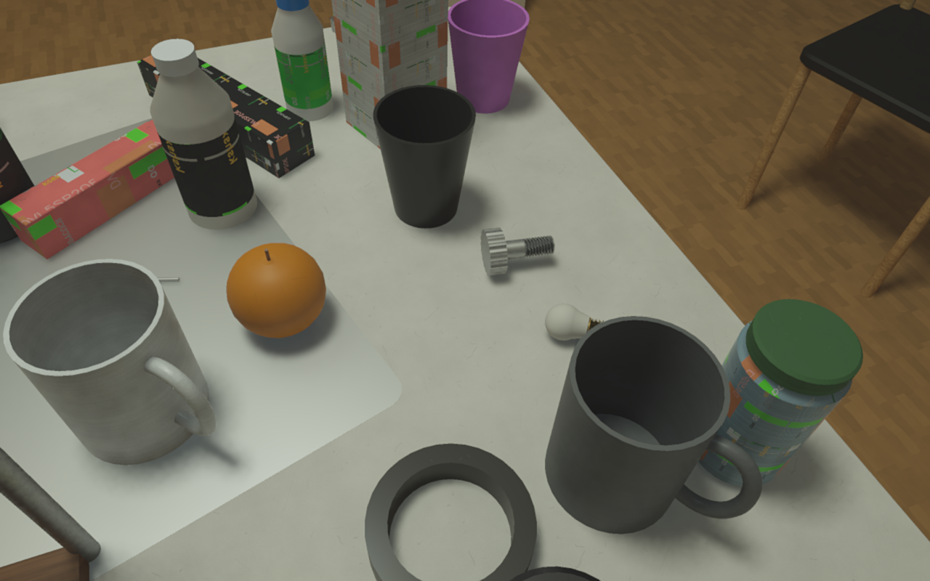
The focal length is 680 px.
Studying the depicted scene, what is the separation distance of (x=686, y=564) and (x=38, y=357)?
0.419 metres

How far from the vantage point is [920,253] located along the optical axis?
1753mm

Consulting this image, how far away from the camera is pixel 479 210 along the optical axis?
2.032 feet

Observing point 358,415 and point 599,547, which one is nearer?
point 599,547

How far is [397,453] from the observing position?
1.507 feet

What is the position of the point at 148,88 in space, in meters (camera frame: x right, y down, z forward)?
(-0.330, -0.211, 0.707)

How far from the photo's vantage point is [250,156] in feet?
2.129

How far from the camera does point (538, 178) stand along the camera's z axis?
65.2 centimetres

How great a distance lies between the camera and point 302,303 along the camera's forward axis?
18.99 inches

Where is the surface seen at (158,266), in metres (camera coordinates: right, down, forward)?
(-0.254, -0.020, 0.562)

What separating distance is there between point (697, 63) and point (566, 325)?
211.3 centimetres

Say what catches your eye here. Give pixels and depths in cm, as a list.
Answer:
- bottle (200,139): 52.2 cm
- mug (122,386): 38.9 cm

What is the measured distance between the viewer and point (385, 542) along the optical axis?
0.396 metres

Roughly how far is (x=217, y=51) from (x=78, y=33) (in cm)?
194.8

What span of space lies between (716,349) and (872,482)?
0.134 meters

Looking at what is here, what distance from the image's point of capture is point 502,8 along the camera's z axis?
692 millimetres

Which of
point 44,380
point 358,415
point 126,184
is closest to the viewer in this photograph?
point 44,380

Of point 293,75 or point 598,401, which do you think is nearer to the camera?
point 598,401
